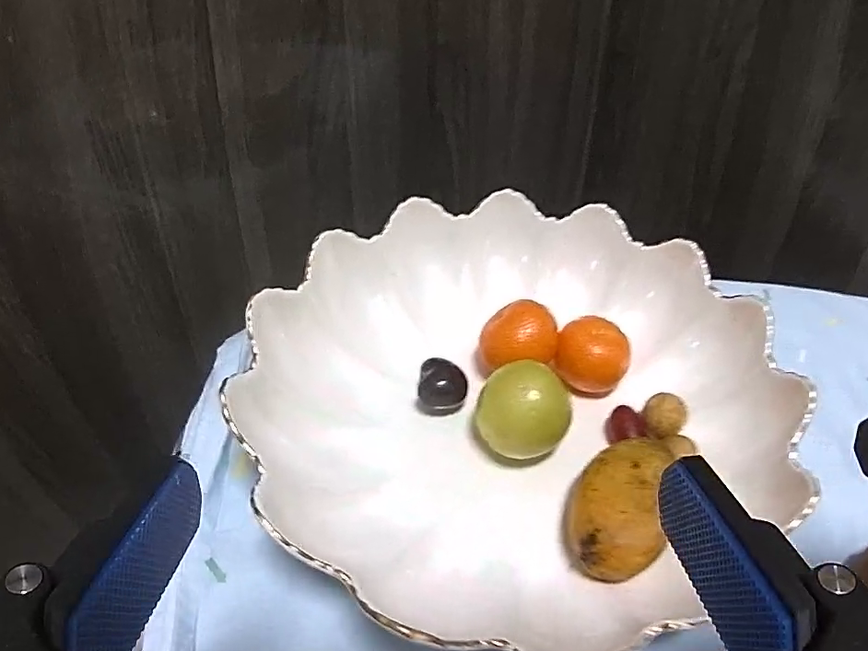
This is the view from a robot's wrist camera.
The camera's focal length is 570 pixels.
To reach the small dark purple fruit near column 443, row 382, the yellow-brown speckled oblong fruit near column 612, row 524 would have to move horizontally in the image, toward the left.
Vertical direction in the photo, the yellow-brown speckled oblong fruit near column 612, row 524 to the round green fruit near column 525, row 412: up.
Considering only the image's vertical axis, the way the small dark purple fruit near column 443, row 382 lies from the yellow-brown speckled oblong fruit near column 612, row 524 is up.
